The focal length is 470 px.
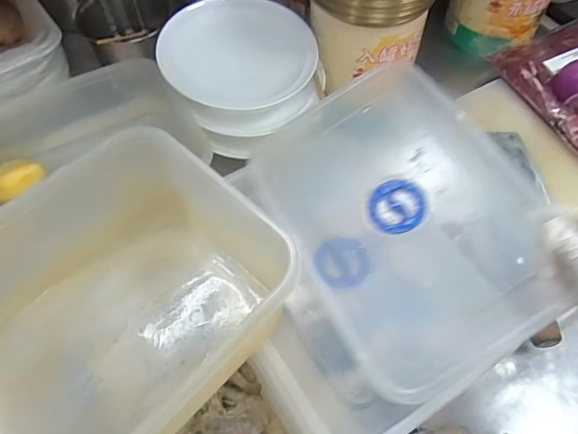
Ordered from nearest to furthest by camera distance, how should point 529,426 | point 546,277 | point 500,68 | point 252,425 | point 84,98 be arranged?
point 546,277 < point 252,425 < point 529,426 < point 84,98 < point 500,68

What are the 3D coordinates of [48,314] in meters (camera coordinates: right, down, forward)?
(-0.217, 0.089, 0.435)

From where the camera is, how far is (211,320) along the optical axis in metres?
0.425

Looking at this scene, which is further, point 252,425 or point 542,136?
point 542,136

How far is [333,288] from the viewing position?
43.8 cm

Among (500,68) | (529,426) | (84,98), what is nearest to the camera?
(529,426)

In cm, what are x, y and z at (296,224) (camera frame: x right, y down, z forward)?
(0.8, 0.8, 47.1)

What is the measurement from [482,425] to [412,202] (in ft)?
0.799

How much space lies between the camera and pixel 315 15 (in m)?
0.591

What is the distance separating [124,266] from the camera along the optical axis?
46.4cm

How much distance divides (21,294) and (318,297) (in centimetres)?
26.8

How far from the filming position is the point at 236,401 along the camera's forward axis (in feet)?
1.476

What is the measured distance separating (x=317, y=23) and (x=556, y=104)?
1.193ft

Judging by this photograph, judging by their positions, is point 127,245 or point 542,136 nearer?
point 127,245

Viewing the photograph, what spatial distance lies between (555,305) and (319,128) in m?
0.284

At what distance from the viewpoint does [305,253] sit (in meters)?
0.454

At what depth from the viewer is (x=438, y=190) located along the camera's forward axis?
0.433m

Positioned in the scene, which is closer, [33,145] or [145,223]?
[145,223]

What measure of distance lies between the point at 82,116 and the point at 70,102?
2.5cm

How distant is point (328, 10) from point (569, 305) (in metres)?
0.428

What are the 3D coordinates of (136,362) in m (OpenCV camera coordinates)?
(-0.130, 0.125, 0.408)

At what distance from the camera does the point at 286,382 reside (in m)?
0.397

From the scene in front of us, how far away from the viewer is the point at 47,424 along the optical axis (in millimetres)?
389
